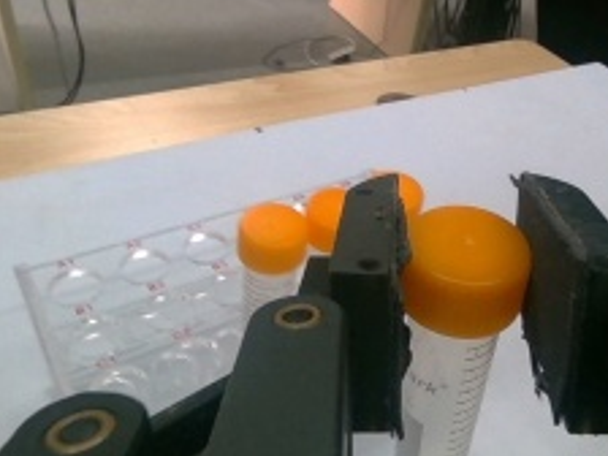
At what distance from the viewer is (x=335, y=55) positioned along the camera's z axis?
79.07 inches

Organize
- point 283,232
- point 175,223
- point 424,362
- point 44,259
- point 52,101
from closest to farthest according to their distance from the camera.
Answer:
point 424,362 < point 283,232 < point 44,259 < point 175,223 < point 52,101

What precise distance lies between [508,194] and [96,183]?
0.27 metres

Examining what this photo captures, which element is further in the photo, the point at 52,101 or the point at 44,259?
the point at 52,101

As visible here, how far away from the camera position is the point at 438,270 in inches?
3.33

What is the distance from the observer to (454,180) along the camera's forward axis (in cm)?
40.6

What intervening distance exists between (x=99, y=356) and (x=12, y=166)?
251mm

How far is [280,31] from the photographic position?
2.10 meters

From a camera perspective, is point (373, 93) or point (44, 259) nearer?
point (44, 259)

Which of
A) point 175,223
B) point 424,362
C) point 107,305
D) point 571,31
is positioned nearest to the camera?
point 424,362

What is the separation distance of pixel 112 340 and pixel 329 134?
266mm

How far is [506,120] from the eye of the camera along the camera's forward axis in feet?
1.56

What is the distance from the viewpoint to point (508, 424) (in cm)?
26.6

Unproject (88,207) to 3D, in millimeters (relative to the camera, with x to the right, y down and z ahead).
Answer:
(-120, -12, 356)

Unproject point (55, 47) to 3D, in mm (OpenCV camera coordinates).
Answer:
(-692, -513, 1775)

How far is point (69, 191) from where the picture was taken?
36.5 centimetres

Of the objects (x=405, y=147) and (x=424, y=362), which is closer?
(x=424, y=362)

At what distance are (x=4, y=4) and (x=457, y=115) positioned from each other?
4.277 feet

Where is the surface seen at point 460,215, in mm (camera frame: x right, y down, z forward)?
(25, -2, 90)

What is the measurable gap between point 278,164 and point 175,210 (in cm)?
7.8

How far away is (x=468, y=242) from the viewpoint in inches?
3.41

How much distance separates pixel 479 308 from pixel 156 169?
325mm

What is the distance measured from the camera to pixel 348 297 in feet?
0.23
